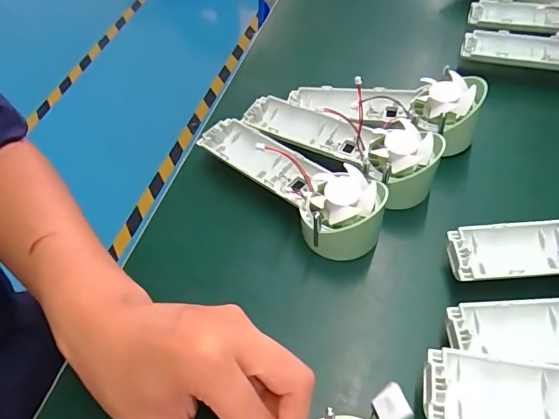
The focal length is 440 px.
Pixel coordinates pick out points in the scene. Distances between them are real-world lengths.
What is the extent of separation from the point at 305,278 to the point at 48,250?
0.591 feet

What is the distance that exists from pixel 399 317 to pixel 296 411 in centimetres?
11.9

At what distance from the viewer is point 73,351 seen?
0.248 meters

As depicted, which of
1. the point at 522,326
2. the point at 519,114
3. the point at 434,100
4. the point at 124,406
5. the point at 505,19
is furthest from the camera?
the point at 505,19

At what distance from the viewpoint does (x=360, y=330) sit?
309mm

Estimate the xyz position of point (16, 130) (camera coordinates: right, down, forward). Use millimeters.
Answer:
(-210, -62, 366)

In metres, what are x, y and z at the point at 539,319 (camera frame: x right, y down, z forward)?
(0.169, 0.072, 0.280)

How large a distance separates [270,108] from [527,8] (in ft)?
1.020

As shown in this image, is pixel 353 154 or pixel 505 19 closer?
pixel 353 154

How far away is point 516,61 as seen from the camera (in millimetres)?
443

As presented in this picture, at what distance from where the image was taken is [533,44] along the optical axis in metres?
0.454

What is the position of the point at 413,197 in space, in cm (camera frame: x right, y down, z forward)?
(11.1, -0.9, 36.4)

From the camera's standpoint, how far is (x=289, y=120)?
16.37 inches

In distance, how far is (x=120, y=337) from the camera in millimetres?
232

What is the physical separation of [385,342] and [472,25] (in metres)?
0.367

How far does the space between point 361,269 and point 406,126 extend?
123 millimetres

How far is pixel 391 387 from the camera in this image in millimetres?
270

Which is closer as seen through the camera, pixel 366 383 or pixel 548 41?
pixel 366 383

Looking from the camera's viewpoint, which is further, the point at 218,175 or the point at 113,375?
the point at 218,175

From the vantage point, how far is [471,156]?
0.408 metres

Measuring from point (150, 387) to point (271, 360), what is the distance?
0.061 metres

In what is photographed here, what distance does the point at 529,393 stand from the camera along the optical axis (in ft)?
0.829

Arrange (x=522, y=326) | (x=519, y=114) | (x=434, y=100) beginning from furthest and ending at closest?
(x=519, y=114) → (x=434, y=100) → (x=522, y=326)
